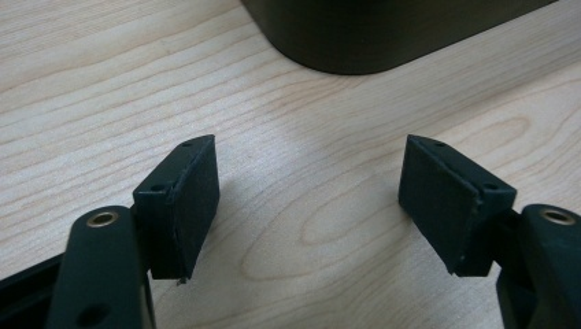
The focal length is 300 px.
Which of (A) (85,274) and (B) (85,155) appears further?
(B) (85,155)

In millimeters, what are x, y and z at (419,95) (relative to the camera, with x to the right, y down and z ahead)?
(54, -29, 124)

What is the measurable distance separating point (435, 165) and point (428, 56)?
7.9 centimetres

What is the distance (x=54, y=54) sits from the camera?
132 mm

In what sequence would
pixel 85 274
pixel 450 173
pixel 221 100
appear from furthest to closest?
pixel 221 100 > pixel 450 173 > pixel 85 274

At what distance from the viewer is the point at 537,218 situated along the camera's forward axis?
59mm

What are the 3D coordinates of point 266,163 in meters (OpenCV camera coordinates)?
(-0.009, 0.000, 0.110)

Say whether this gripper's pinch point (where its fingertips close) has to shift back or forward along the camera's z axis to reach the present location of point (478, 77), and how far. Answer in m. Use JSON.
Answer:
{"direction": "forward", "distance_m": 0.018}

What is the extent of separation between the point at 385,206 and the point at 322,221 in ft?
0.075

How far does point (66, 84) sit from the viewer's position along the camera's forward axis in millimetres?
124

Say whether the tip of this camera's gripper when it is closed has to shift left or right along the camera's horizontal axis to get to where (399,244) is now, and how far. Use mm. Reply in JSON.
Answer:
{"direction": "right", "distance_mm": 26}

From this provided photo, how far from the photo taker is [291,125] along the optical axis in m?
0.117

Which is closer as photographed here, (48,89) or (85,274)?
(85,274)

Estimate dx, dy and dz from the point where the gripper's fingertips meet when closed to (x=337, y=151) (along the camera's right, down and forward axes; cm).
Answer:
(0.8, -0.7, 0.1)

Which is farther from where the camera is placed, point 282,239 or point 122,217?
point 282,239

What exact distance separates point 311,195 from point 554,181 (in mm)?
90

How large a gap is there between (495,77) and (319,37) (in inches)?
3.20

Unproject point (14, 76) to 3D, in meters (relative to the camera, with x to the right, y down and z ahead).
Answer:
(-0.118, -0.038, 0.126)

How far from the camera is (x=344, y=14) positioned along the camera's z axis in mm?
101

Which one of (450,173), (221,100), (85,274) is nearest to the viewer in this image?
(85,274)

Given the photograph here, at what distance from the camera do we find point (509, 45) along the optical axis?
0.138 meters

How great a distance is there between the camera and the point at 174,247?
0.068m

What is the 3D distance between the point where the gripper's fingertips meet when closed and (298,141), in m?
0.013

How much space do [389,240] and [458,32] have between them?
0.098 metres

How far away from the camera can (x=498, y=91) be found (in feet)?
0.415

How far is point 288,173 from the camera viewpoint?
108 millimetres

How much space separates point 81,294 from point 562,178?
0.149m
